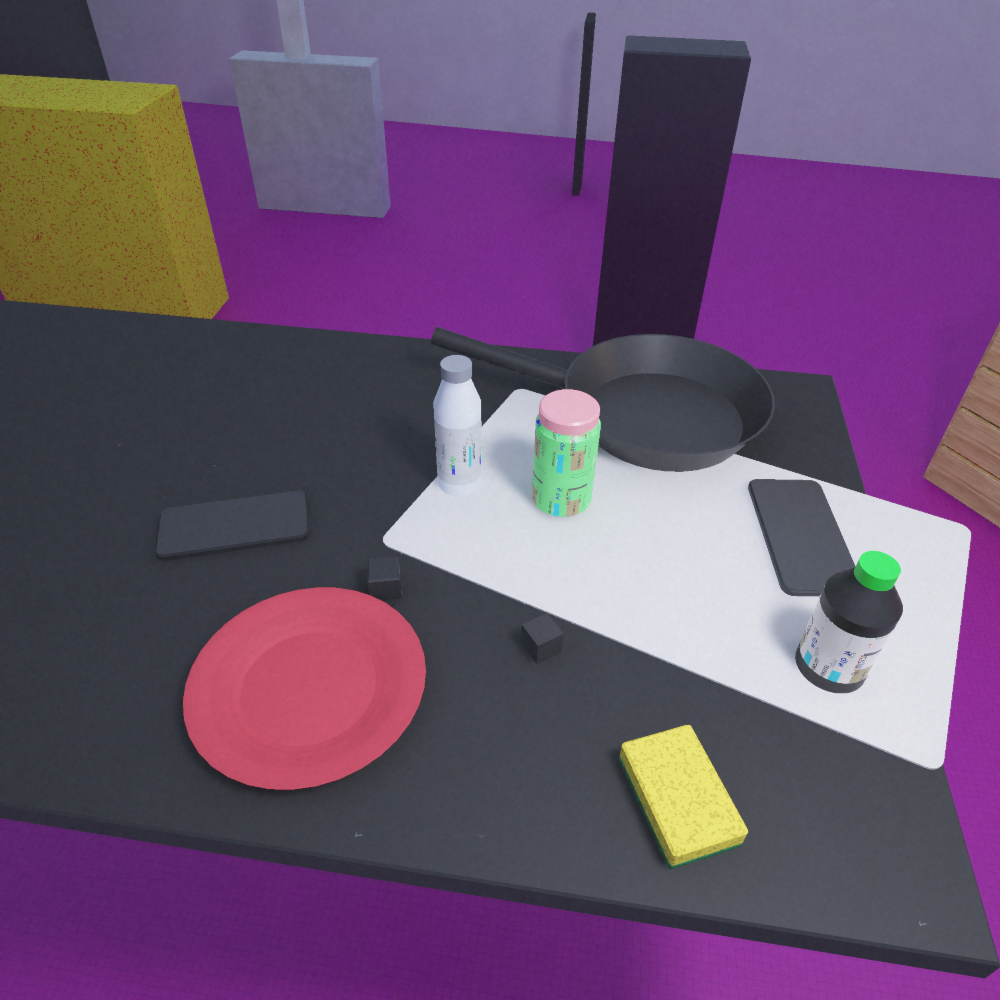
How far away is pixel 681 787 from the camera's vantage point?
0.577m

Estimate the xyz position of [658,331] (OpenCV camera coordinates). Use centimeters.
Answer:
(43.7, -46.5, 217.7)

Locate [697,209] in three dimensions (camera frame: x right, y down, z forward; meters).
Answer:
(0.485, -0.713, 1.939)

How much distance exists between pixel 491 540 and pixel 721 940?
886mm

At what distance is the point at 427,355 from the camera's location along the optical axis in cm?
104.4

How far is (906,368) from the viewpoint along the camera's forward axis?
2.484m

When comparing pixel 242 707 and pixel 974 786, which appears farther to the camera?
pixel 974 786

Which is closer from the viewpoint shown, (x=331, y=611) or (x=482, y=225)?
(x=331, y=611)

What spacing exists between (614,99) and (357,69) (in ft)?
4.892

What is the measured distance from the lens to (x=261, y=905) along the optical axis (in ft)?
4.225

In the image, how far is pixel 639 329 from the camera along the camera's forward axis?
2.181 metres

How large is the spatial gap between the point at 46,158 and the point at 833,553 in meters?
2.388

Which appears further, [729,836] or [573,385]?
[573,385]

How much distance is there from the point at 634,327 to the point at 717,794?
176.1 centimetres

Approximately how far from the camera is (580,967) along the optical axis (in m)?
1.227

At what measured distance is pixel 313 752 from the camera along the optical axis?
61.2cm

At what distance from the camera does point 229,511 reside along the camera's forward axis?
80.8 centimetres
